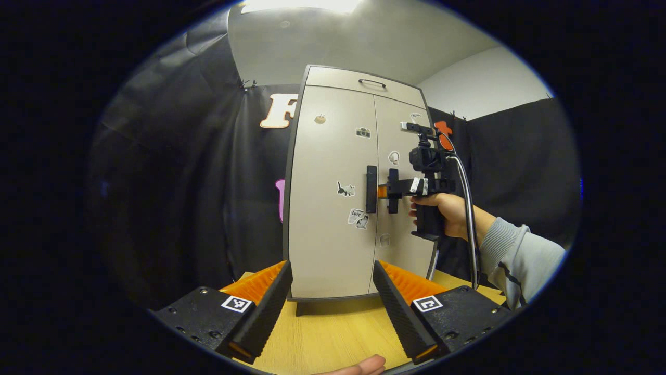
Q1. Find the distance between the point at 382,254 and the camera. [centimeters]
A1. 46.9 cm

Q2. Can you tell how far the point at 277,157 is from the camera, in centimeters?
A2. 84.2 cm

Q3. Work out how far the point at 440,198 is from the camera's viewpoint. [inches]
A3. 10.2 in

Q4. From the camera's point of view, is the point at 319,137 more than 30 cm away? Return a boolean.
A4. true

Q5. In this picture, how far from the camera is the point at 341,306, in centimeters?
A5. 52.8 cm

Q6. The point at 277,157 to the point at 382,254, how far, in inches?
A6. 28.6 in

